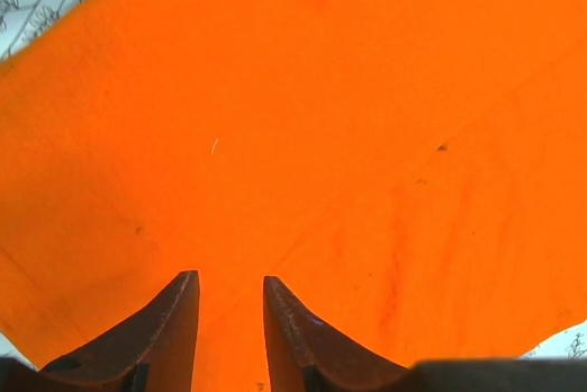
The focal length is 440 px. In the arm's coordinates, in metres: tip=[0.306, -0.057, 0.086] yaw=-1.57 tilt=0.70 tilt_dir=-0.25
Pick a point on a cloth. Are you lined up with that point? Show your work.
Cloth: at (368, 131)
Going straight down, the gripper lands at: (203, 240)
Offset right in the picture: about 0.081 m
Offset up in the picture: about 0.051 m
Picture right, in the arm's axes = (cos(yaw), sin(yaw)) = (cos(-1.57), sin(-1.57)) = (0.001, -1.000)
Picture up, in the arm's axes = (-sin(yaw), cos(yaw)) = (1.000, 0.001)
Move = offset right * picture right + offset up * picture up = 0.081 * (0.001, -1.000) + 0.051 * (1.000, 0.001) = (0.051, -0.081) m
New position = tip + move = (0.306, -0.057) + (0.051, -0.081) = (0.357, -0.138) m
Length of the move = sqrt(0.051^2 + (-0.081)^2) = 0.096 m
Lined up (within 0.02 m)? 0.096 >= 0.02, so no
